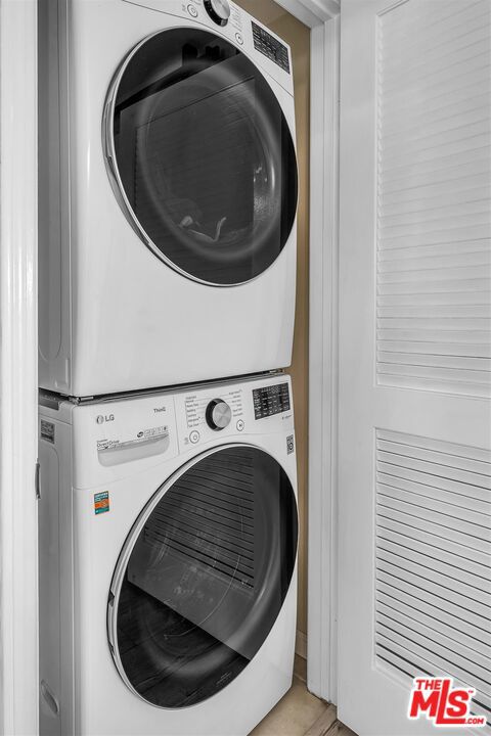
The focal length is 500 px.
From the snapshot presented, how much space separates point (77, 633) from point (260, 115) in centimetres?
118

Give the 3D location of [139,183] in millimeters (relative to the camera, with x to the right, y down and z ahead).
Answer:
(-198, -346, 929)

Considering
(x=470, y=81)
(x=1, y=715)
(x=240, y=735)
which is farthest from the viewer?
(x=240, y=735)

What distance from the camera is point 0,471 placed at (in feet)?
2.59

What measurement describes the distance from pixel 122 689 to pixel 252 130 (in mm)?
1236

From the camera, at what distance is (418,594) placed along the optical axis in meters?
1.25

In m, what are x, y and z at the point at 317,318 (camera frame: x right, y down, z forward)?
(0.21, -0.15, 1.47)

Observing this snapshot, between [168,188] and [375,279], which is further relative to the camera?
[375,279]

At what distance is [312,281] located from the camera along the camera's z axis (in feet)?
4.85

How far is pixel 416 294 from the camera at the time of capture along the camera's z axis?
1.21 meters

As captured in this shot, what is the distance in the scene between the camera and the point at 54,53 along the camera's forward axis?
88 centimetres

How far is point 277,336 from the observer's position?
1.29 meters

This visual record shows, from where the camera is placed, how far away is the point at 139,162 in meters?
0.93

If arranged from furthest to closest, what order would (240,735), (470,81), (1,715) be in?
1. (240,735)
2. (470,81)
3. (1,715)

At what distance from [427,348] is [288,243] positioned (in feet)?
1.44

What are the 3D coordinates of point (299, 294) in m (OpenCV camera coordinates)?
(0.17, -0.23, 1.55)

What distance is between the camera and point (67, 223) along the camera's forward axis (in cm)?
88

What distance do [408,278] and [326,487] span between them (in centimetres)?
64

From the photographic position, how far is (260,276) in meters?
1.21

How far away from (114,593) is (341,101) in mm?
1328

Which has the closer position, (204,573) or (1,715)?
(1,715)

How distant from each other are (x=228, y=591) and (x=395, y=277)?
0.89 m

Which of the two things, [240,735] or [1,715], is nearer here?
[1,715]
